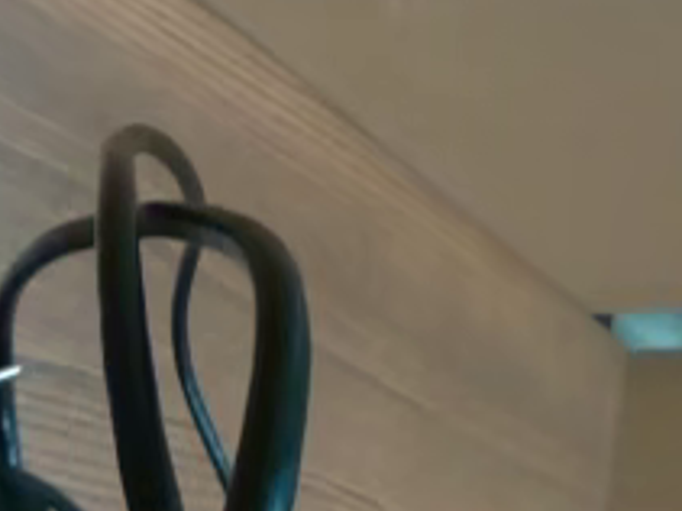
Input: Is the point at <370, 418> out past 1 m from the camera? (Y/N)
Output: N.
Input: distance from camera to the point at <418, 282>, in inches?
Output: About 33 in.
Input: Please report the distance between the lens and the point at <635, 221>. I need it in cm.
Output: About 86 cm.
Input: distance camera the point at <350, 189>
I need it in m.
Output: About 0.79 m.
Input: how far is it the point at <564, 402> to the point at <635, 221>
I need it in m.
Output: About 0.21 m.
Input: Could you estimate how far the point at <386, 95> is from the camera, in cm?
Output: About 76 cm.
